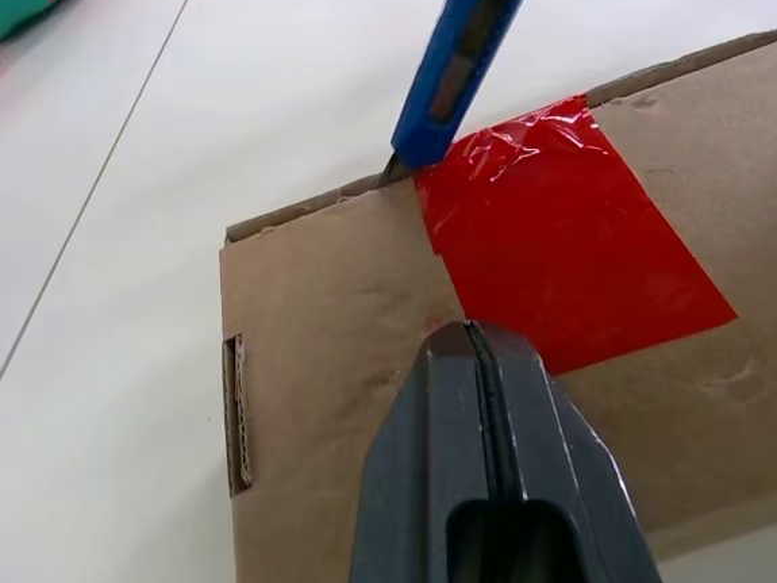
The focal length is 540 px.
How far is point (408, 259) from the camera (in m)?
0.120
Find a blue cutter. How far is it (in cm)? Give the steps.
Location: (427, 108)
Edge pixels: (421, 65), (476, 93)
Apparent size = √((476 - 421)² + (93 - 65)²) = 62 px
Real size ≈ 1.4 cm
Distance from the camera = focal length × real size / apparent size = 540 × 1.4 / 62 = 12.2 cm
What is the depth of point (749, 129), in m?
0.121
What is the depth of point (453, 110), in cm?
12.6
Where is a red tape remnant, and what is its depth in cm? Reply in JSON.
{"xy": [557, 248], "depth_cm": 11.3}
